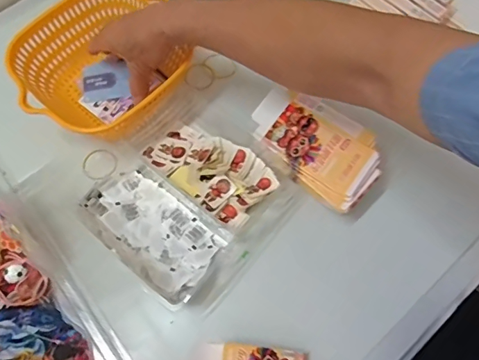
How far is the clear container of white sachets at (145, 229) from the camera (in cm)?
49.2
